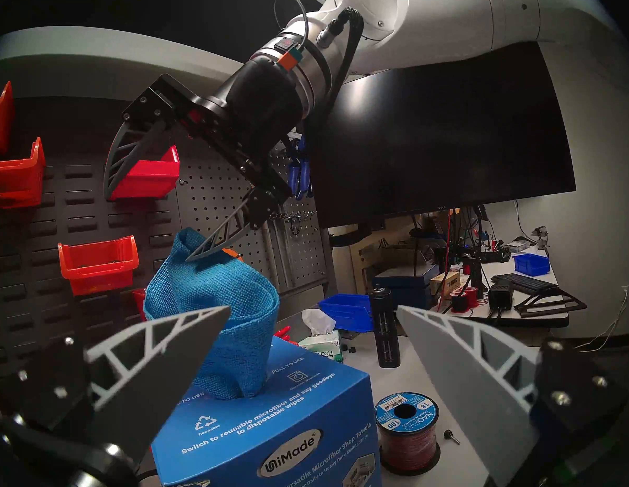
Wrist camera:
How far back from the lens is the spot at pixel column 153, row 123?
Depth: 7.2 in.

How far back from the lens is the spot at pixel column 443, row 89?
Depth: 20.5 in.

How far back from the lens is the spot at pixel column 83, row 164?
Depth: 16.1 in.

How far back from the lens is the spot at pixel column 88, row 104?
Depth: 16.2 in.

How far back from the lens is the spot at pixel column 415, row 162?
Depth: 22.7 in.

How far back from the lens is the spot at pixel column 77, row 227?
Depth: 15.6 in.

distance camera the spot at pixel column 358, row 257
It's roughly 46.7 in from the lens.

